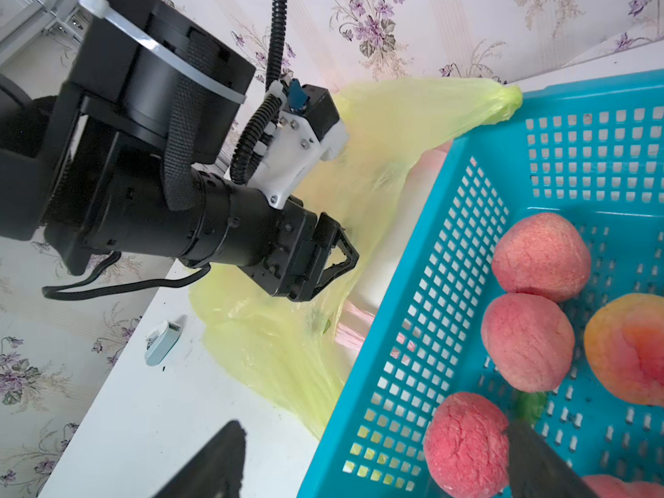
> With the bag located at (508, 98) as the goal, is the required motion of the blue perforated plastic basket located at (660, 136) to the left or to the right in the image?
Left
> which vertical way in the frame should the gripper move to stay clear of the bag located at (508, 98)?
Down
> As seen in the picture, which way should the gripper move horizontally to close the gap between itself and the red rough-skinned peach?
Right
